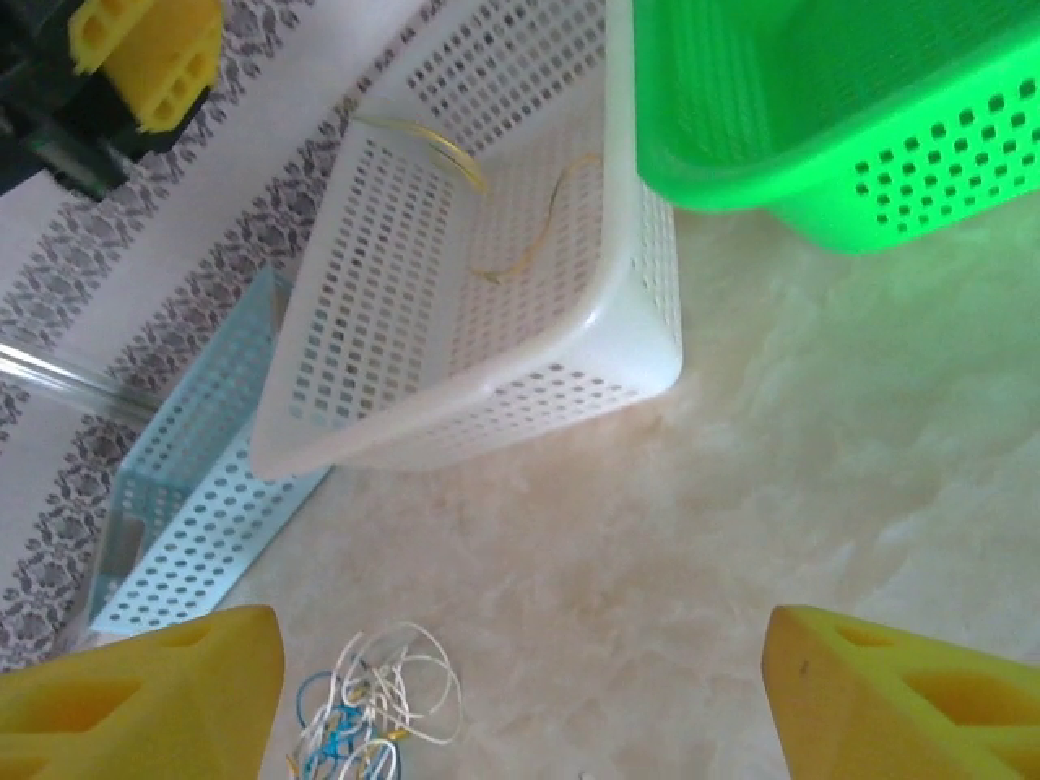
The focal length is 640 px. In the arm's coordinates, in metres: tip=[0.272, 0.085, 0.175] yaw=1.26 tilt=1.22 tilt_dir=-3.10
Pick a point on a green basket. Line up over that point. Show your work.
Green basket: at (875, 122)
Spot straight below the gripper: (900, 744)
Gap right in the picture ≈ 0.070 m, after correcting for the viewing angle (in raw pixels, the point is left of the landing spot)
Gap up in the picture ≈ 0.132 m
Picture right, in the arm's axes = (cos(yaw), sin(yaw)) = (cos(1.26), sin(1.26)) = (0.306, 0.952)
Picture up, in the arm's axes = (-sin(yaw), cos(yaw)) = (-0.952, 0.306)
Move = gap right × picture right + gap up × picture up = 0.070 × (0.306, 0.952) + 0.132 × (-0.952, 0.306) = (-0.104, 0.107) m
Goal = tip + move = (0.272, 0.085) + (-0.104, 0.107) = (0.168, 0.192) m
Length of the move = √((-0.104)² + 0.107²) = 0.149 m
Lined up before the move (within 0.02 m)? 0.149 ≥ 0.02, so no
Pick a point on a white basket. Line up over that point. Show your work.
White basket: at (413, 364)
Spot straight below the gripper: (900, 744)
Gap right in the picture ≈ -0.222 m
Gap up in the picture ≈ 0.249 m
Picture right, in the arm's axes = (cos(yaw), sin(yaw)) = (cos(1.26), sin(1.26)) = (0.306, 0.952)
Picture up, in the arm's axes = (-sin(yaw), cos(yaw)) = (-0.952, 0.306)
Move = gap right × picture right + gap up × picture up = -0.222 × (0.306, 0.952) + 0.249 × (-0.952, 0.306) = (-0.305, -0.135) m
Goal = tip + move = (0.272, 0.085) + (-0.305, -0.135) = (-0.033, -0.050) m
Length of the move = √((-0.305)² + (-0.135)²) = 0.334 m
Lined up before the move (within 0.02 m)? 0.334 ≥ 0.02, so no
